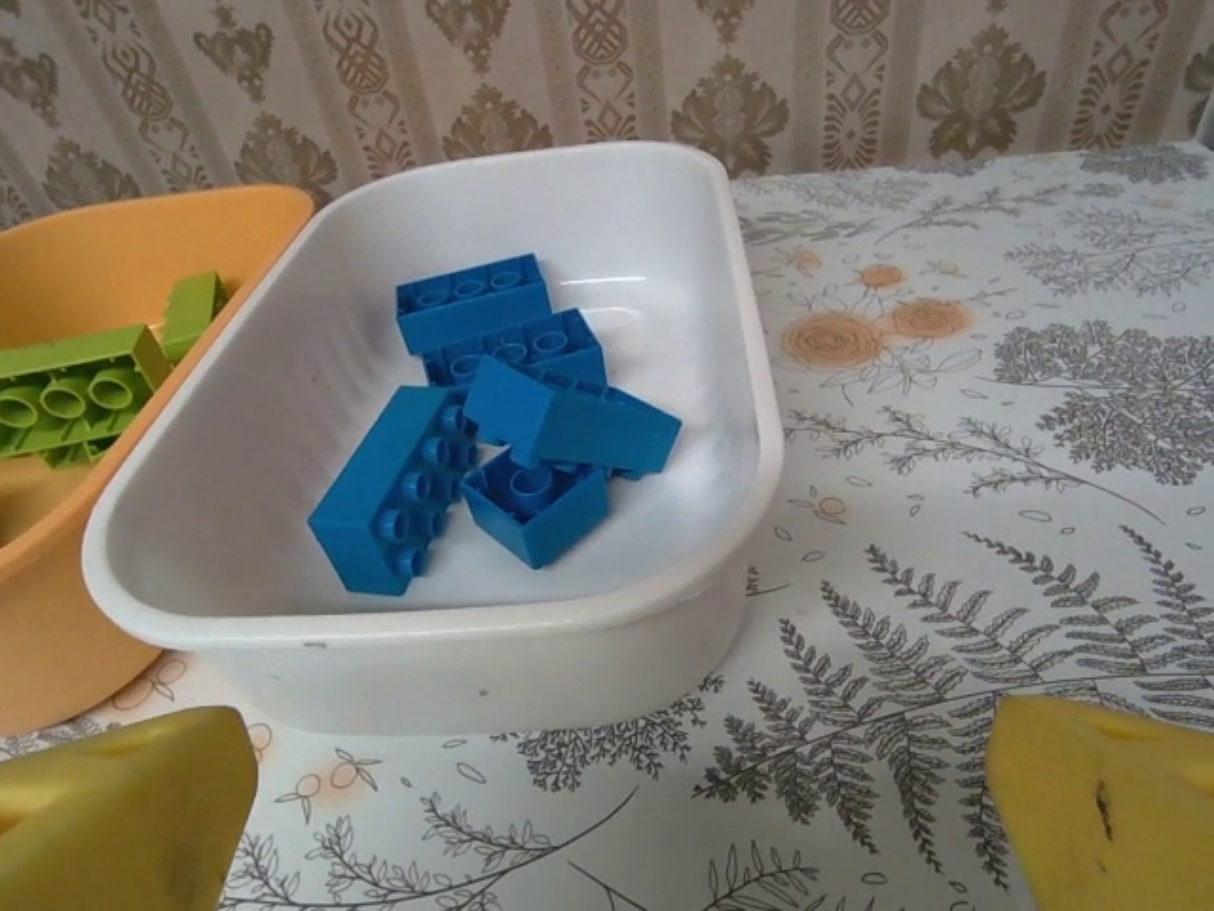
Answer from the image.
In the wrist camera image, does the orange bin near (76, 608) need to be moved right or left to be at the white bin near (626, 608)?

right

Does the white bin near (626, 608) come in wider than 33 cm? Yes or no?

no

